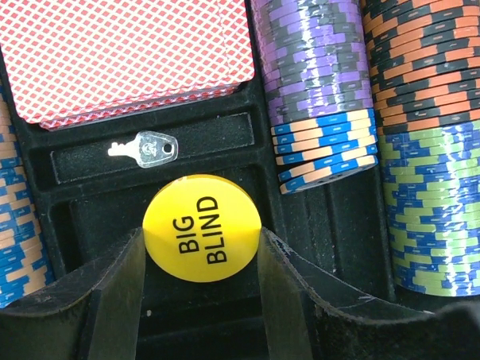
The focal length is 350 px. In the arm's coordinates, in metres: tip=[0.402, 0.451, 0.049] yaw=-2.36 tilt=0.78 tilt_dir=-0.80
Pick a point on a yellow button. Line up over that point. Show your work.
Yellow button: pixel (202, 222)
Going straight down, the gripper lands at: (200, 256)
Gap right in the picture ≈ 0.001 m
Gap up in the picture ≈ 0.015 m
Picture right, in the arm's axes = (cos(yaw), sin(yaw)) = (cos(-2.36), sin(-2.36)) = (-0.710, -0.704)
Picture up, in the arm's axes = (-sin(yaw), cos(yaw)) = (0.704, -0.710)
Move = gap right * picture right + gap up * picture up = 0.001 * (-0.710, -0.704) + 0.015 * (0.704, -0.710) = (0.010, -0.011) m
Target = tip + move = (0.402, 0.451) + (0.010, -0.011) = (0.412, 0.440) m
Distance to move = sqrt(0.010^2 + (-0.011)^2) = 0.015 m
Lined up already (within 0.02 m)? 0.015 < 0.02, so yes
